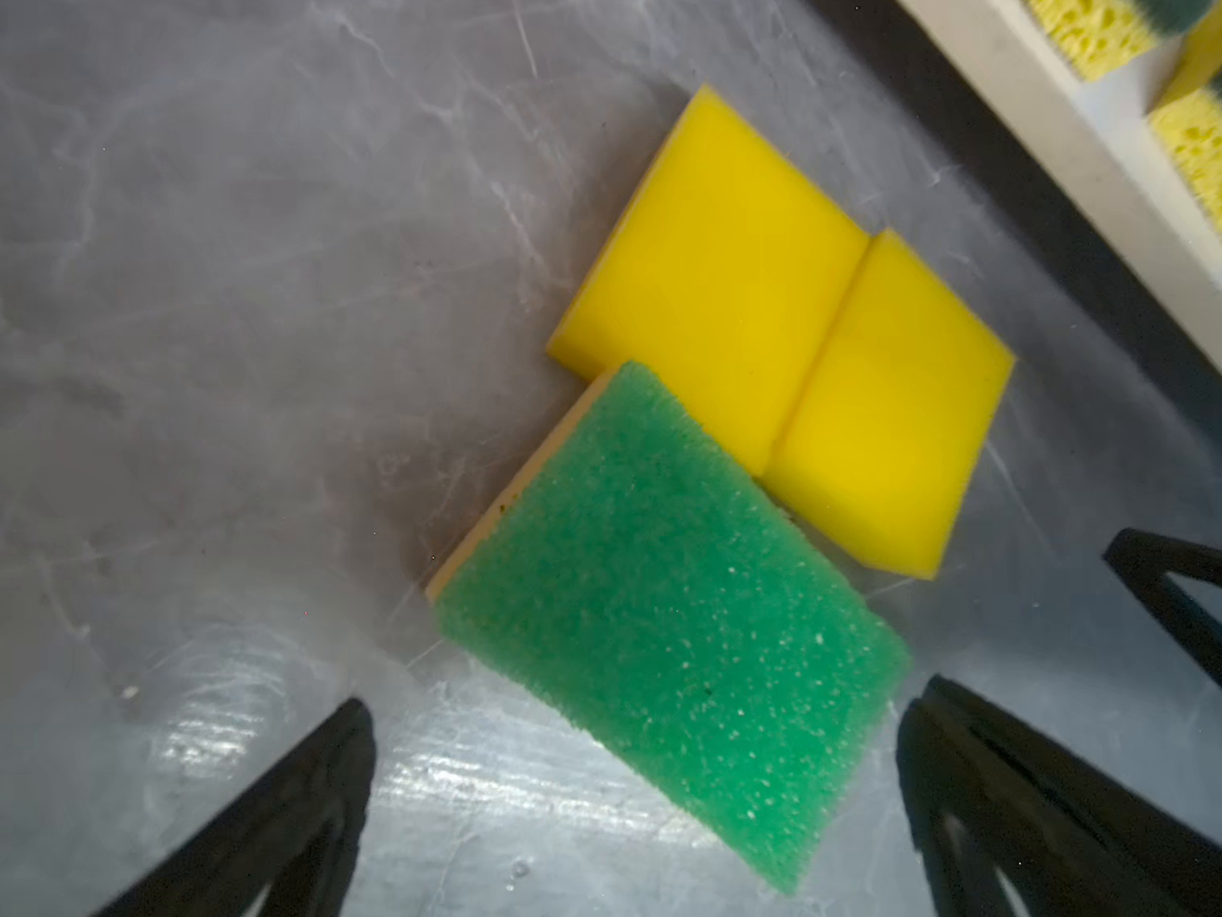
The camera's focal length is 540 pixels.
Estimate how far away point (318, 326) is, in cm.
14.3
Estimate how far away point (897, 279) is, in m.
0.177
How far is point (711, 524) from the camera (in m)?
0.133
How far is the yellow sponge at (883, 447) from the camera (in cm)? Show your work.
Real span ≈ 8.8 cm
Edges: (840, 544), (953, 294)
Span in pixels = √((953 - 840)² + (544 - 294)²) = 274 px
Depth = focal length × real span / span in pixels = 540 × 8.8 / 274 = 17.3 cm
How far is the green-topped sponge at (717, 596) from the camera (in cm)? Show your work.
Real span ≈ 6.6 cm
Edges: (604, 745), (781, 513)
Span in pixels = √((781 - 604)² + (745 - 513)²) = 292 px
Depth = focal length × real span / span in pixels = 540 × 6.6 / 292 = 12.2 cm
